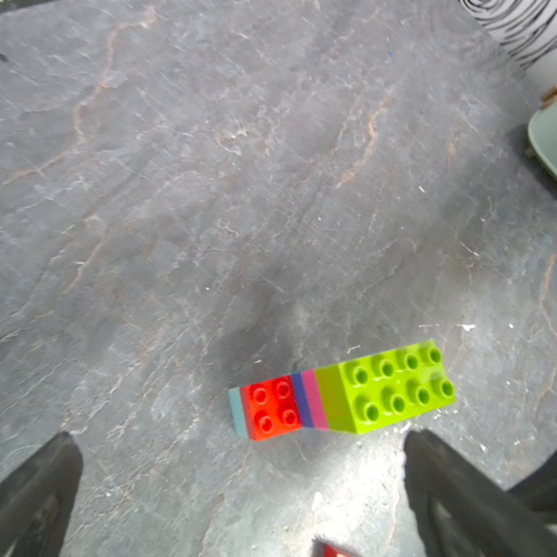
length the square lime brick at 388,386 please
It comes to about 6.8 cm.
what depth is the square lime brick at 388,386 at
Around 17.9 cm.
